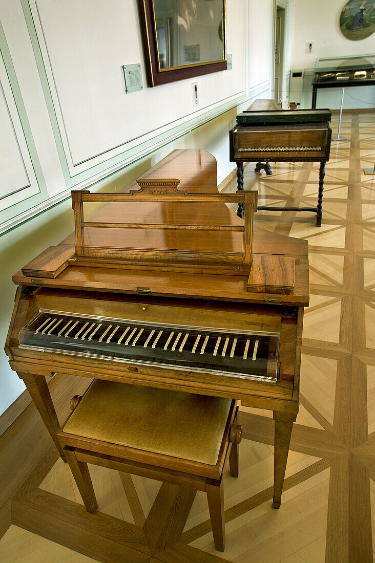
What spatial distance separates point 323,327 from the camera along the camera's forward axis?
88.0 inches

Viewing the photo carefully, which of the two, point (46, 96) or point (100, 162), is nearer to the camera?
point (46, 96)

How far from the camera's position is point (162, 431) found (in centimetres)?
111

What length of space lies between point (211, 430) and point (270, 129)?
9.82 ft

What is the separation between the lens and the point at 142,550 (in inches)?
49.8

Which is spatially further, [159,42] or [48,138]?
[159,42]

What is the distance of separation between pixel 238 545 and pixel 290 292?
3.07ft

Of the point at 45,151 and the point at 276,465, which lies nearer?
the point at 276,465

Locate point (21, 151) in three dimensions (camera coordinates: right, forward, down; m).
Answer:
(-0.72, 1.56, -0.57)

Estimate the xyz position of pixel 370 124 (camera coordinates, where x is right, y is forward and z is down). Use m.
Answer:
(3.80, 7.44, -3.27)

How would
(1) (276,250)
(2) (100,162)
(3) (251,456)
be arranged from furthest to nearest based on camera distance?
(2) (100,162), (3) (251,456), (1) (276,250)

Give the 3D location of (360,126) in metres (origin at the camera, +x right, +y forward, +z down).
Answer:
(3.53, 7.31, -3.17)

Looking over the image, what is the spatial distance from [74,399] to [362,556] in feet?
3.68

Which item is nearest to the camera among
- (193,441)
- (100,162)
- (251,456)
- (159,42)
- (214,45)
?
(193,441)

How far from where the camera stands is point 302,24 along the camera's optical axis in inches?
322

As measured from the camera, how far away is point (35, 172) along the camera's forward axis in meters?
1.64

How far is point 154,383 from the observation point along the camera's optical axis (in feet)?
3.73

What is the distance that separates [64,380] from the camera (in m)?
1.98

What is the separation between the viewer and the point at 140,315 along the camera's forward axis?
1224 millimetres

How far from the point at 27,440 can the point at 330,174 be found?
15.4ft

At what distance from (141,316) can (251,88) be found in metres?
5.28

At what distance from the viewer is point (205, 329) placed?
3.77ft

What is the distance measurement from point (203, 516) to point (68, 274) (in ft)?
3.41
